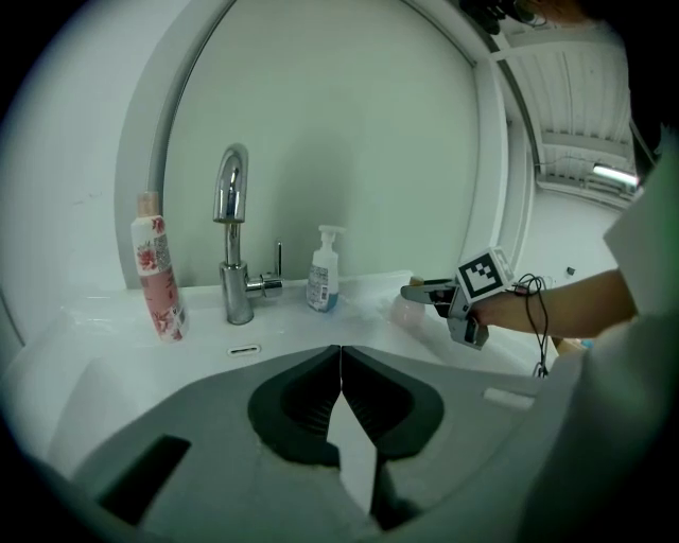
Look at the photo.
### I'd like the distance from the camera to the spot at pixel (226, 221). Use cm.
19.0 centimeters.

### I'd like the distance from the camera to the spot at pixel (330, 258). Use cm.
29.9 centimeters.

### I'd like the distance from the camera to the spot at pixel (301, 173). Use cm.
38.4 centimeters.

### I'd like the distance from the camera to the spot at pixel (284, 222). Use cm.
41.0 centimeters.

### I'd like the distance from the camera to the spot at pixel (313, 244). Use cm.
46.9 centimeters.

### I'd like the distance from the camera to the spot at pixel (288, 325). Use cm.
27.0 centimeters.

